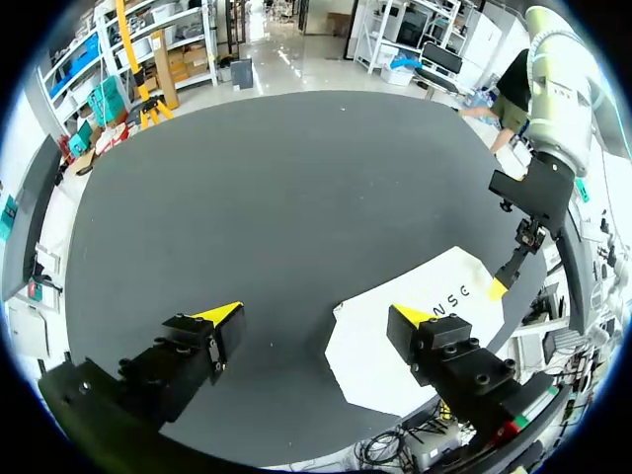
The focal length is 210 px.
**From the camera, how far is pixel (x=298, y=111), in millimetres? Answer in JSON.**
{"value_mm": 395}

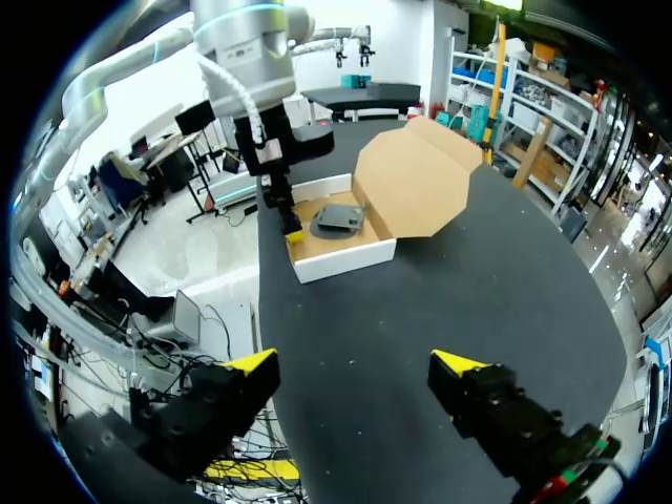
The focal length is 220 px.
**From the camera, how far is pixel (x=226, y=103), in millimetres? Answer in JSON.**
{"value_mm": 139}

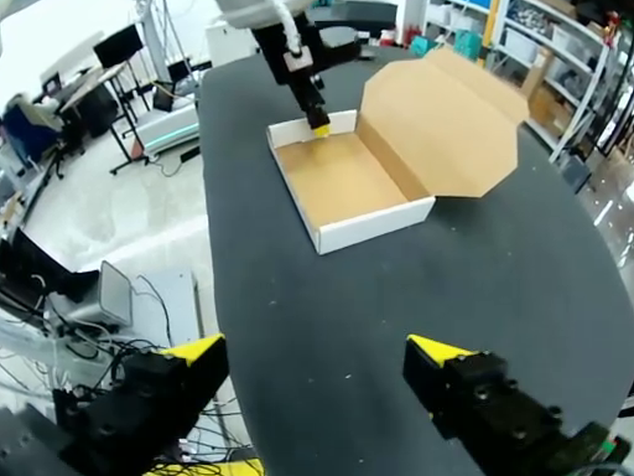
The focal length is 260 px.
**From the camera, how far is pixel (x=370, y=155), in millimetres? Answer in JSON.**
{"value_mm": 366}

